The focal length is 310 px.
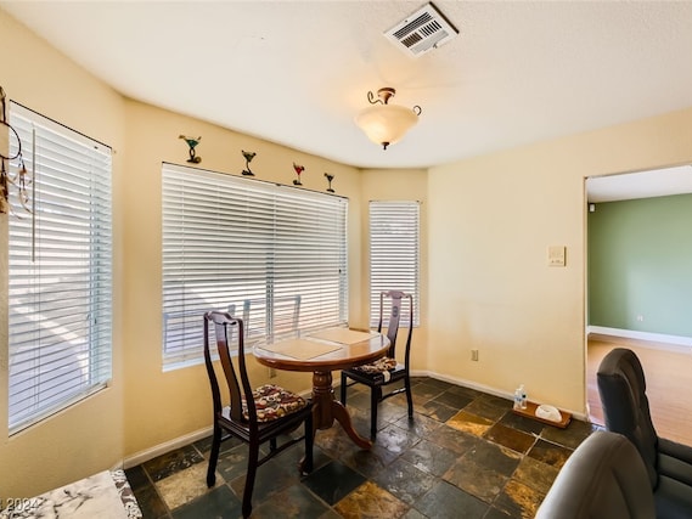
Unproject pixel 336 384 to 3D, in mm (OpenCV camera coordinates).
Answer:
(-96, 1367, 3410)

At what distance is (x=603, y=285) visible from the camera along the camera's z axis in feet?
18.5

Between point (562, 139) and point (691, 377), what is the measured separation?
3.51 meters

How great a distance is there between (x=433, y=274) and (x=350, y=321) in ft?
3.66

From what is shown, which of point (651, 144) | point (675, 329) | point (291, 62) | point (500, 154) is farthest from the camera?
point (675, 329)

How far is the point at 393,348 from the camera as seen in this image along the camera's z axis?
114 inches

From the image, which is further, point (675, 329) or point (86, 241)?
point (675, 329)

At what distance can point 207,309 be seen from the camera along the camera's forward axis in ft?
8.40

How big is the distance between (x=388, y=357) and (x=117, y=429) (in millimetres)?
2082

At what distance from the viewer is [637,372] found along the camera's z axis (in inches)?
50.4

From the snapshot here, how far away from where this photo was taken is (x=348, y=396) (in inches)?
127

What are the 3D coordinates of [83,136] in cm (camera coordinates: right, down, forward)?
(-150, -70, 185)

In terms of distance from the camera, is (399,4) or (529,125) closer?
(399,4)

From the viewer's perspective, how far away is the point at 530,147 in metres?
2.88

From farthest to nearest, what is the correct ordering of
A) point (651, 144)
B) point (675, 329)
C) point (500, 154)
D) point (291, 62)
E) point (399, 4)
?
point (675, 329), point (500, 154), point (651, 144), point (291, 62), point (399, 4)

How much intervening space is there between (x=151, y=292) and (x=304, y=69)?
1804mm

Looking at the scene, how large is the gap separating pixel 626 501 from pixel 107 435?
99.8 inches

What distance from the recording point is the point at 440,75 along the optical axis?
1.79 metres

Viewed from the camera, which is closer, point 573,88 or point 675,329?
point 573,88

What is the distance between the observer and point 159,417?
7.56 feet

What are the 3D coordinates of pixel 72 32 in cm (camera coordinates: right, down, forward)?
(-131, -109, 156)

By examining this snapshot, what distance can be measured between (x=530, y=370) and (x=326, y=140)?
2890 mm

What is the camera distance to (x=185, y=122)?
2418 millimetres
